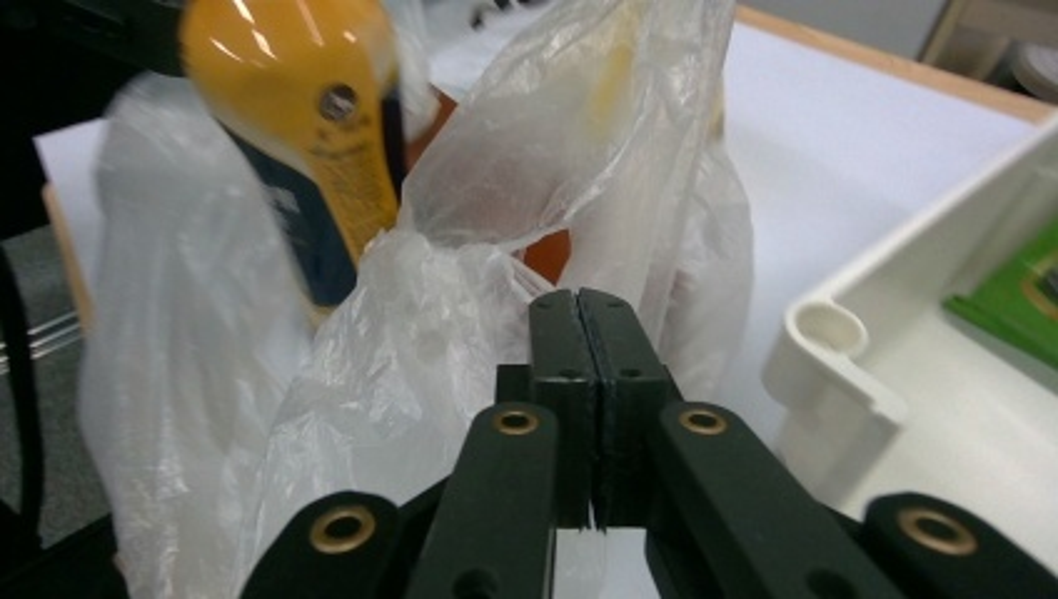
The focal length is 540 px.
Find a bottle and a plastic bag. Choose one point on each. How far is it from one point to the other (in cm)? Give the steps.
Bottle: at (293, 58), depth ≈ 13.6 cm
Plastic bag: at (195, 343), depth ≈ 23.0 cm
Offset across the image ≈ 11.4 cm
Depth offset = 23.0 − 13.6 = 9.4 cm
Total distance = √(offset across the image² + depth offset²) = √(11.4² + 9.4²) = 14.8 cm
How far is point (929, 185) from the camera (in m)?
0.297
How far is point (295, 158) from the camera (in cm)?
15.3
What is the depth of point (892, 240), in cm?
15.1
